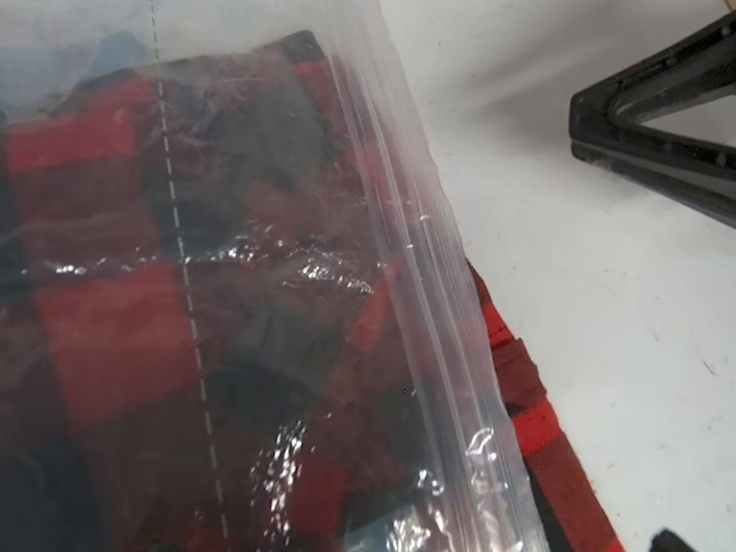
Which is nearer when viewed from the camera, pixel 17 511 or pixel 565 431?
pixel 17 511

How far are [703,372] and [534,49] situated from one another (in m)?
0.177

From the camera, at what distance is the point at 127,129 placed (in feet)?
0.553

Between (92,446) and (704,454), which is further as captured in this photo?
(704,454)

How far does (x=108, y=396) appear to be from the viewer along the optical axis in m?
0.145

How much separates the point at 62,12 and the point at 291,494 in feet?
0.703

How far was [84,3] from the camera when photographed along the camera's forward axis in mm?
227

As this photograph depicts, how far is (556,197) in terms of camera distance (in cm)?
23.4

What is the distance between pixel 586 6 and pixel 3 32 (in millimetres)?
287

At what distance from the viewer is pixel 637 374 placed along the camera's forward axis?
21.6 cm

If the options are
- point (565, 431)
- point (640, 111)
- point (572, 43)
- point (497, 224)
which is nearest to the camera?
point (640, 111)

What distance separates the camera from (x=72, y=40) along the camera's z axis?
0.222m

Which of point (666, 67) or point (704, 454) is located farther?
point (704, 454)

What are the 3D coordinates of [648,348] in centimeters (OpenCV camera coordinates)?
(13.4, 3.2, 22.1)

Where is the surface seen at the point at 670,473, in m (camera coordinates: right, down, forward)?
(0.136, 0.083, 0.207)

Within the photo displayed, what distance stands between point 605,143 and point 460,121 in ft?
0.309

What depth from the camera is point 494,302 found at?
215 mm

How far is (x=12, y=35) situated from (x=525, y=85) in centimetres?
23.3

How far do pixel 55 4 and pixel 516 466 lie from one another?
26.5cm

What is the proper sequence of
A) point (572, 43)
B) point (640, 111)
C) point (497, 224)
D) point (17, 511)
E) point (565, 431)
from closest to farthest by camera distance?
1. point (17, 511)
2. point (640, 111)
3. point (565, 431)
4. point (497, 224)
5. point (572, 43)

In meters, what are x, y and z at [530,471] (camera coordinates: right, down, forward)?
(0.062, 0.069, 0.179)

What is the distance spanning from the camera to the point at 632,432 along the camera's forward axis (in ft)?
0.686

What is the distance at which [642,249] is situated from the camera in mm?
234
